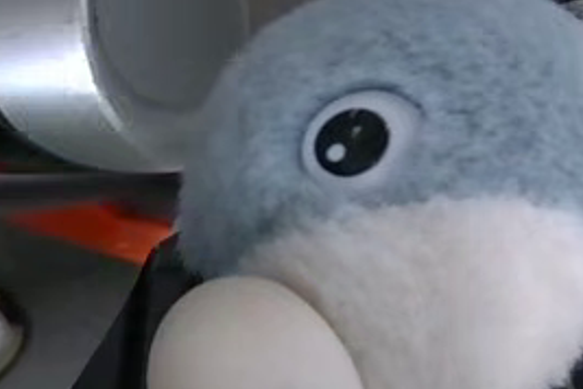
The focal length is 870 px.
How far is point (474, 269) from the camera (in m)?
0.06
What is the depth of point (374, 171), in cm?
6.8
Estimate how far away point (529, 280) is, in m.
0.06
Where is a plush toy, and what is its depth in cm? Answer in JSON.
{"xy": [415, 175], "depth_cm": 6.7}
